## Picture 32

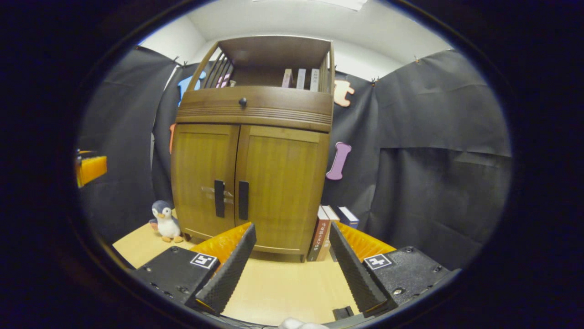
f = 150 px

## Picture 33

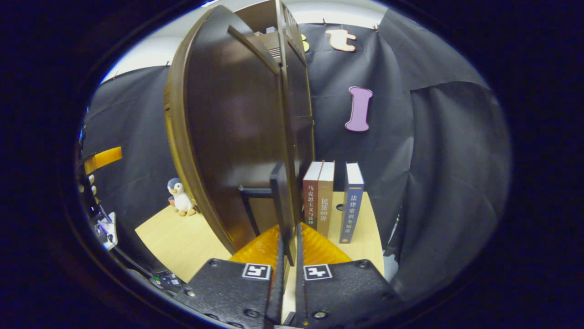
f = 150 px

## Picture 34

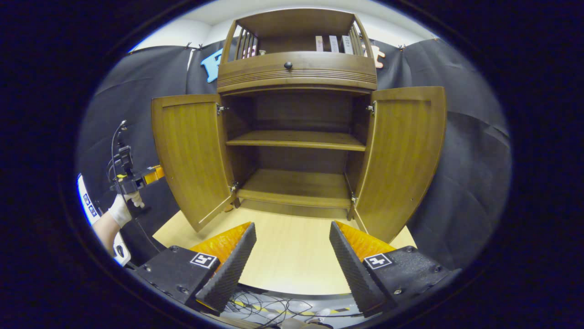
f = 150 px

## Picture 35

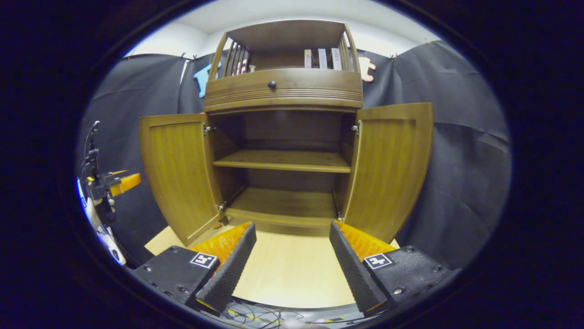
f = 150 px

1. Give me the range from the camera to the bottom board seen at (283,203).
740mm
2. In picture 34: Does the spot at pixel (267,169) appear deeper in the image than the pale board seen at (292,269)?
yes
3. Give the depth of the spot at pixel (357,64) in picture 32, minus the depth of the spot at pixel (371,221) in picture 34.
591mm
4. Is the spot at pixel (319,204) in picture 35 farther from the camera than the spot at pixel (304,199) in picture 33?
yes
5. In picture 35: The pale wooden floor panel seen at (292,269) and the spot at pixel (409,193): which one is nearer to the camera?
the spot at pixel (409,193)
